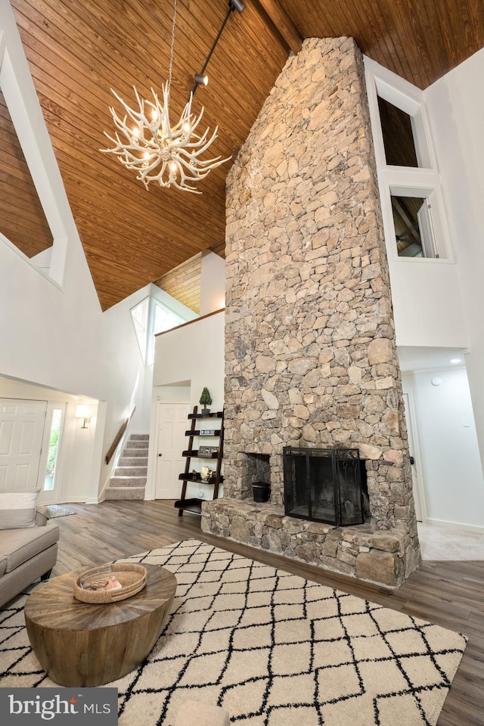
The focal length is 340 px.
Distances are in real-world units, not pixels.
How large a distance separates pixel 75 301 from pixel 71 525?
3.42m

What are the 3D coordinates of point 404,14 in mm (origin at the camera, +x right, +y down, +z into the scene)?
(1922, -4126, 3977)

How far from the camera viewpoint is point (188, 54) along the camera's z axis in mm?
4480

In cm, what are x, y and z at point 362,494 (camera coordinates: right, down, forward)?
(134, 147, 373)

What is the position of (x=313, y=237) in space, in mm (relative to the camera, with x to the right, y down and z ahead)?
(973, -1715, 4570)

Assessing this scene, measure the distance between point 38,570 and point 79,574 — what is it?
1062mm

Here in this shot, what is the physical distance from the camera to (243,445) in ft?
16.1

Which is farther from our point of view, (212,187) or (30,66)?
(212,187)

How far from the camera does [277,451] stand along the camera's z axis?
14.7 ft

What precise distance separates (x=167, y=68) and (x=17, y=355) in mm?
4263

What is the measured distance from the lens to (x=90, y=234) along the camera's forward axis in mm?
5629

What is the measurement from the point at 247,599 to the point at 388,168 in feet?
16.4

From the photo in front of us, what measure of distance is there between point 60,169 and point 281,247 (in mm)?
3381

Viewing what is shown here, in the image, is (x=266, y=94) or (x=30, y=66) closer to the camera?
(x=30, y=66)

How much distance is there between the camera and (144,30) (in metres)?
4.11

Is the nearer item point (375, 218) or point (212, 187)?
point (375, 218)

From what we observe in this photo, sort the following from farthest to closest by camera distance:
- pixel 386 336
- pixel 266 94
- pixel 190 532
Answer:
pixel 266 94 → pixel 190 532 → pixel 386 336

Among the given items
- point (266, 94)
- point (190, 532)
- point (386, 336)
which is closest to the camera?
point (386, 336)

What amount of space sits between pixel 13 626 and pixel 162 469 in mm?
4684

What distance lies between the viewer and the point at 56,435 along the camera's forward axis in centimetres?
662

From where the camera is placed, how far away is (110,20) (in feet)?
12.9

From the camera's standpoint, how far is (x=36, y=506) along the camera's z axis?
3.35 m

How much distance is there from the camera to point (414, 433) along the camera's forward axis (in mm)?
5109
